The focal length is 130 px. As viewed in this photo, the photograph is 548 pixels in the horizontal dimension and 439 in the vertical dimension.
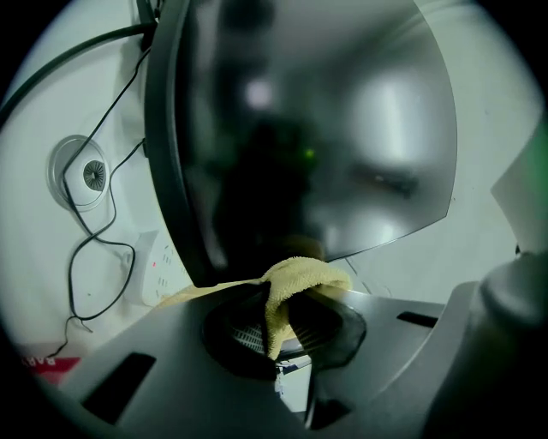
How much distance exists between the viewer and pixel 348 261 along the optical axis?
3.766 metres

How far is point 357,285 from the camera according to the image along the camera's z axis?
3.046 metres

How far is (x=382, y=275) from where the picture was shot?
2472mm

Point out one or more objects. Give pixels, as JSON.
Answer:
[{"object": "dark screen", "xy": [318, 129]}, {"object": "cloth", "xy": [300, 279]}]
